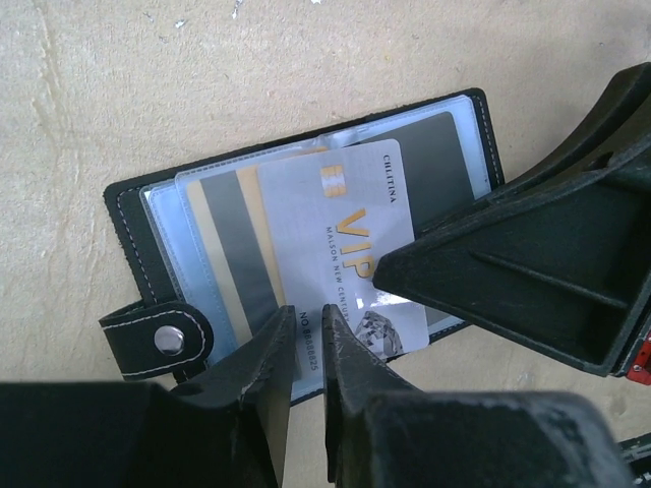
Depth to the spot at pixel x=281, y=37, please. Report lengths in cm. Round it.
That's 15 cm.

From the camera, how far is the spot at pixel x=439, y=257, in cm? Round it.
The camera is 14 cm from the spot at pixel x=439, y=257.

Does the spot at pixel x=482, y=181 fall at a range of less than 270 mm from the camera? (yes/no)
Yes.

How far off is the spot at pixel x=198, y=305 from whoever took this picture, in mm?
141 mm.

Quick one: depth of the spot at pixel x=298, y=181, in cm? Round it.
Roughly 14 cm.

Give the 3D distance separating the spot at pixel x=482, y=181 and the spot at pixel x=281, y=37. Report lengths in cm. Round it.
Roughly 10 cm in a straight line.

